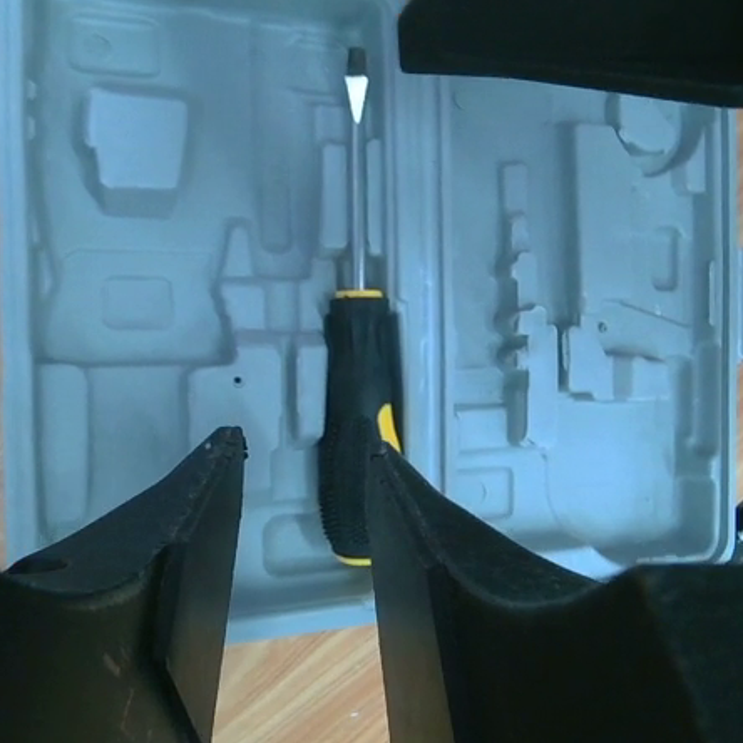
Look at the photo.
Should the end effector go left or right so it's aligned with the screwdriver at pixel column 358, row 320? right
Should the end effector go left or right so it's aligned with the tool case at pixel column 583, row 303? right
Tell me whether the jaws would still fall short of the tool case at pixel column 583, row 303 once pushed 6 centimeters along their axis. Yes
